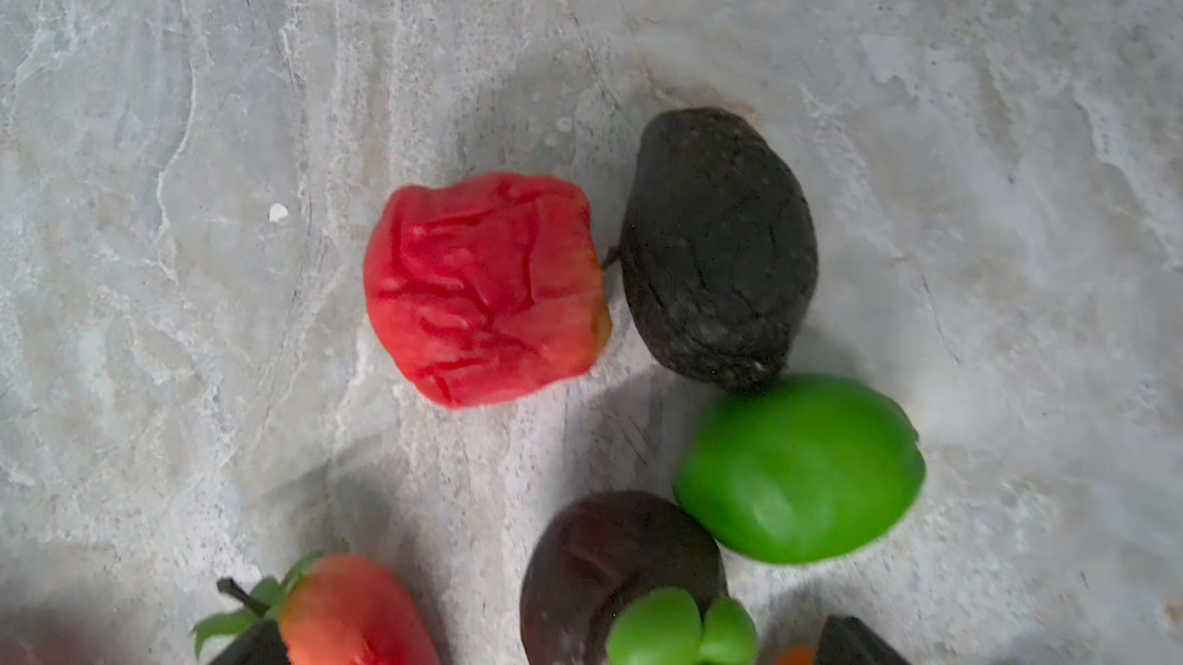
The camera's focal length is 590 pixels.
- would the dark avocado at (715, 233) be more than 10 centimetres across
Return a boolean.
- false
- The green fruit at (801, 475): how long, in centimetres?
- about 6.4 centimetres
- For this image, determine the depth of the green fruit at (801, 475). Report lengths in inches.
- about 5.9 inches
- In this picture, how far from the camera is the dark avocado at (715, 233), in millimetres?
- about 153 millimetres
